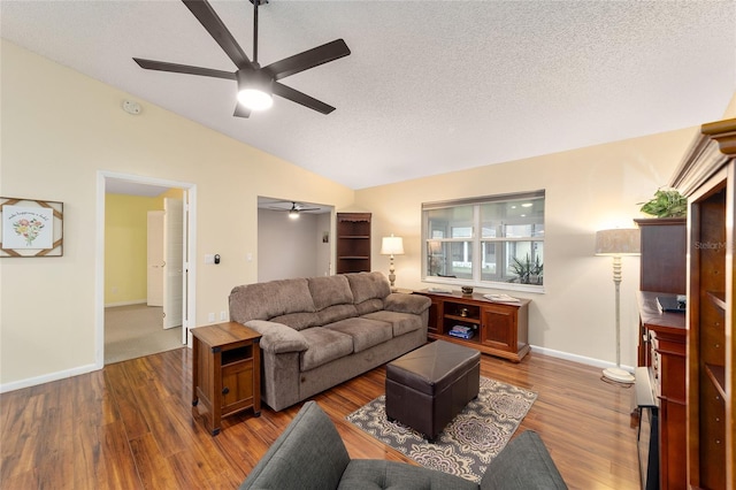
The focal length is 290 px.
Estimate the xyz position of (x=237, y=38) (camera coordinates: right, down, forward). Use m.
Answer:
(-1.04, -1.64, 2.33)

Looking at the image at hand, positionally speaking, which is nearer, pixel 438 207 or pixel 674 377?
pixel 674 377

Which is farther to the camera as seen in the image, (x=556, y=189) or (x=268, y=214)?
(x=268, y=214)

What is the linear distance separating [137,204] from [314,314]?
5.73 metres

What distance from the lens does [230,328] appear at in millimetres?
2463

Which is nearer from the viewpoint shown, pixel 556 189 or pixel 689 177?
pixel 689 177

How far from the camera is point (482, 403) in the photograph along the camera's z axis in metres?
2.50

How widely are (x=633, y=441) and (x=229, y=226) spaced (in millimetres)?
4600

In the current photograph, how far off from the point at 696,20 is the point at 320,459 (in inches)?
118

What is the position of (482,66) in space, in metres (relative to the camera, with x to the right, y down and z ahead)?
(0.87, -1.36, 2.24)

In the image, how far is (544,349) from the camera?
358 centimetres

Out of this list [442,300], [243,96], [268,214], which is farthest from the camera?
[268,214]

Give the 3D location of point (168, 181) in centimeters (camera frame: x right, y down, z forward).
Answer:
(-244, -78, 359)

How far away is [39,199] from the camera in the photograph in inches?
112

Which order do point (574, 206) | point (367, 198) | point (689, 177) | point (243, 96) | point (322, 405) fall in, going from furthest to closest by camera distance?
1. point (367, 198)
2. point (574, 206)
3. point (322, 405)
4. point (243, 96)
5. point (689, 177)

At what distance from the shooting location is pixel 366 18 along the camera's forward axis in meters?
1.96

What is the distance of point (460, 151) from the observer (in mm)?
3703

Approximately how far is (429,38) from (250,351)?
8.83ft

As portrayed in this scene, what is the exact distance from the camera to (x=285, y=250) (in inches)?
289

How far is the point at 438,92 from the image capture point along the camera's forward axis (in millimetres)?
2613

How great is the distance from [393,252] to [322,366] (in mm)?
2322

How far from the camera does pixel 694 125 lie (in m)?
2.68

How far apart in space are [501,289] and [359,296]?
194 cm
